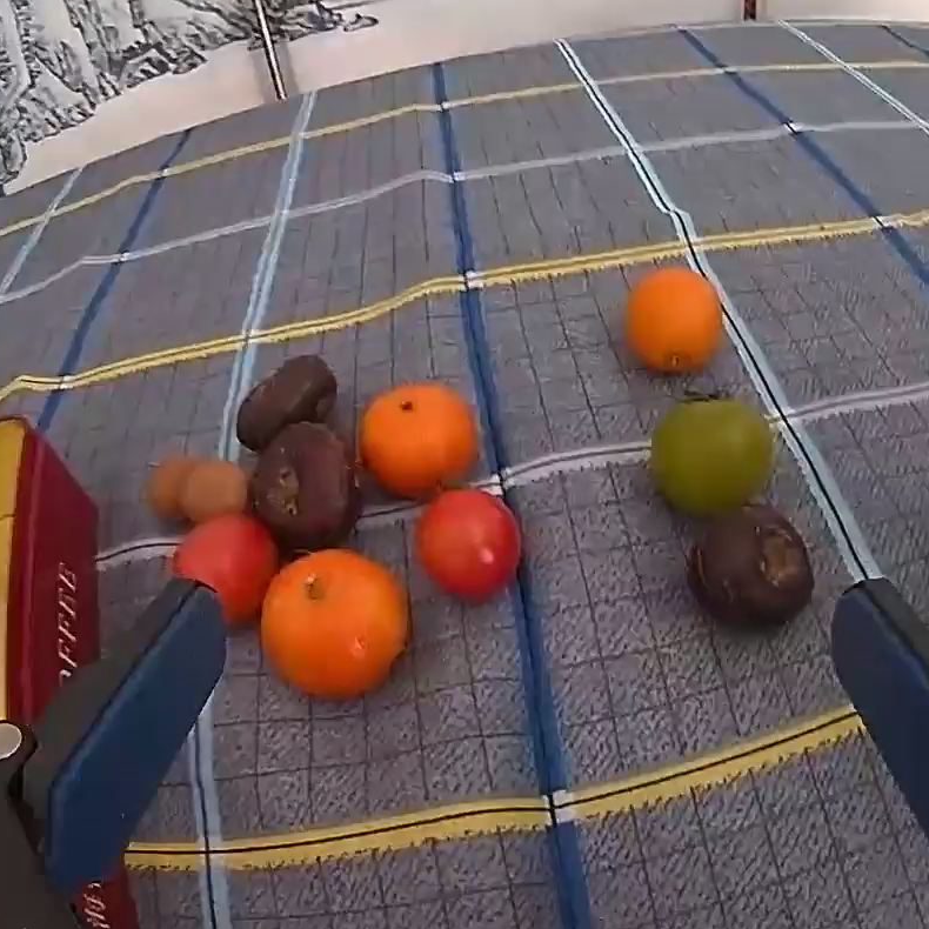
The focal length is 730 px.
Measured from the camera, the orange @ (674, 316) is 9.9 in away.
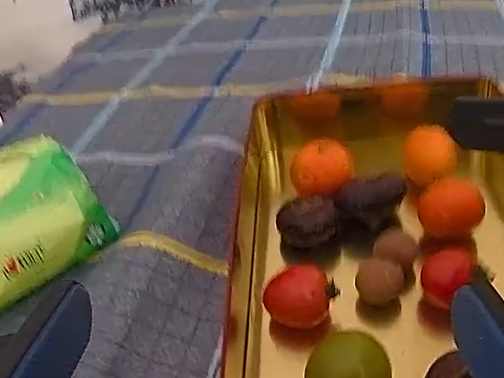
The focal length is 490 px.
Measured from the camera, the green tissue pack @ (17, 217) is 10.6 in away.
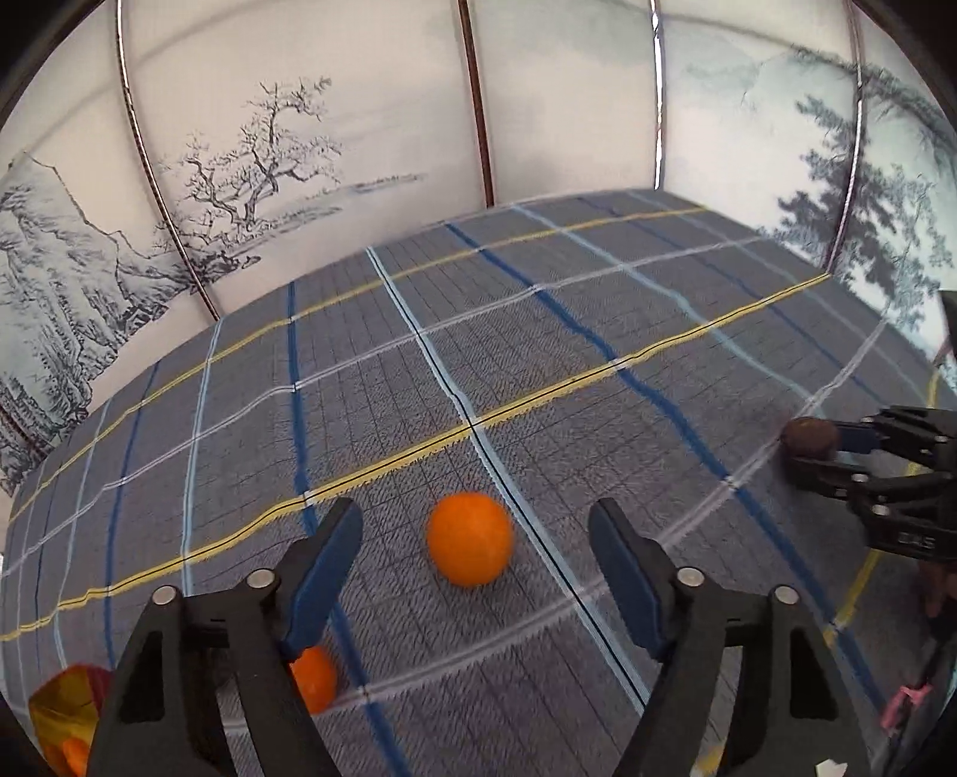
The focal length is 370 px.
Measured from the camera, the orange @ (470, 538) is 5.3 in away.
